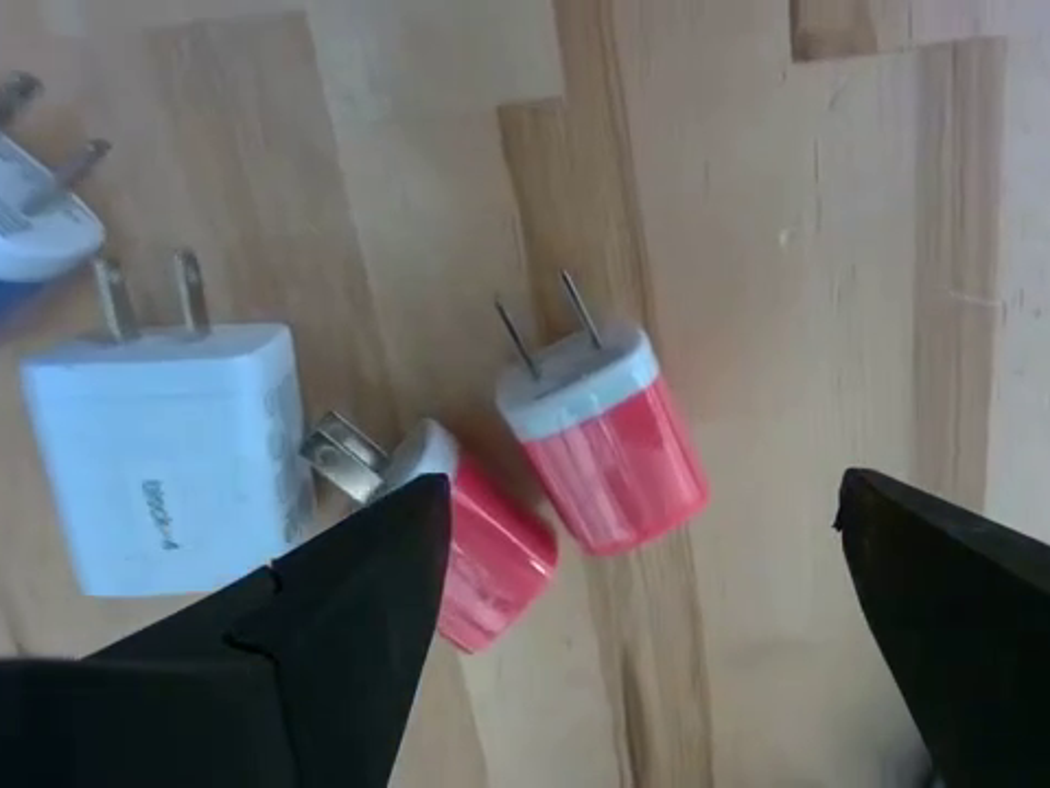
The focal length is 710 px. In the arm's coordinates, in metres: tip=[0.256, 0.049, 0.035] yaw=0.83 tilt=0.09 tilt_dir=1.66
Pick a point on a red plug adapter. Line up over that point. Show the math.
Red plug adapter: at (585, 403)
Spot straight below the gripper: (648, 466)
Offset right in the picture: about -0.011 m
Offset up in the picture: about 0.013 m
Picture right, in the arm's axes = (cos(yaw), sin(yaw)) = (cos(0.83), sin(0.83)) = (0.675, 0.738)
Picture up, in the arm's axes = (-sin(yaw), cos(yaw)) = (-0.738, 0.675)
Move = offset right * picture right + offset up * picture up = -0.011 * (0.675, 0.738) + 0.013 * (-0.738, 0.675) = (-0.017, 0.001) m
Target = tip + move = (0.256, 0.049) + (-0.017, 0.001) = (0.239, 0.050) m
Length of the move = sqrt((-0.017)^2 + 0.001^2) = 0.017 m
Lined up before the move (within 0.02 m)? 0.017 < 0.02, so yes
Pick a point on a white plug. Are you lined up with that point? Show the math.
White plug: at (162, 403)
Spot straight below the gripper: (648, 466)
Offset right in the picture: about -0.084 m
Offset up in the picture: about 0.013 m
Picture right, in the arm's axes = (cos(yaw), sin(yaw)) = (cos(0.83), sin(0.83)) = (0.675, 0.738)
Picture up, in the arm's axes = (-sin(yaw), cos(yaw)) = (-0.738, 0.675)
Move = offset right * picture right + offset up * picture up = -0.084 * (0.675, 0.738) + 0.013 * (-0.738, 0.675) = (-0.066, -0.053) m
Target = tip + move = (0.256, 0.049) + (-0.066, -0.053) = (0.190, -0.004) m
Length of the move = sqrt((-0.066)^2 + (-0.053)^2) = 0.085 m
Lined up (within 0.02 m)? 0.085 >= 0.02, so no
